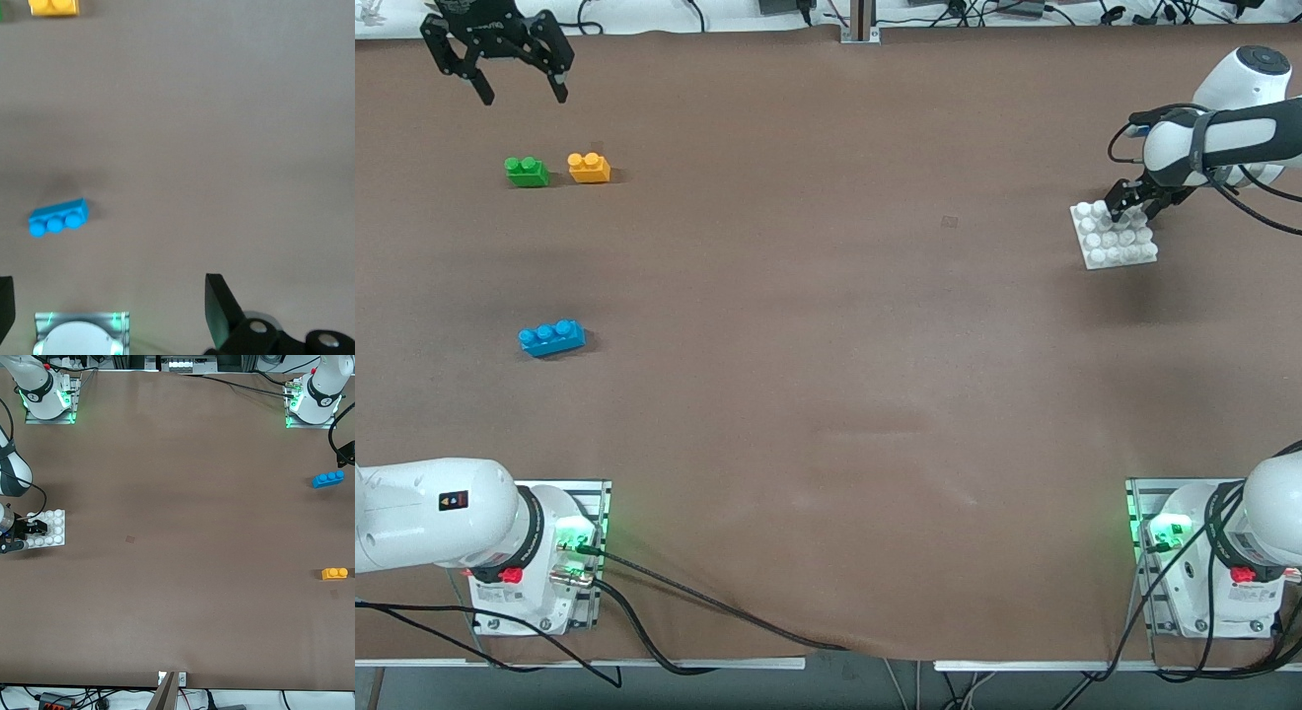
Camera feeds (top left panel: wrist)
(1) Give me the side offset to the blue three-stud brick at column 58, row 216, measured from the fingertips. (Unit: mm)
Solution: Estimate: 114 millimeters left.
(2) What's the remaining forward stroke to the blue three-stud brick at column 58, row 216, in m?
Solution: About 0.371 meters along the axis.
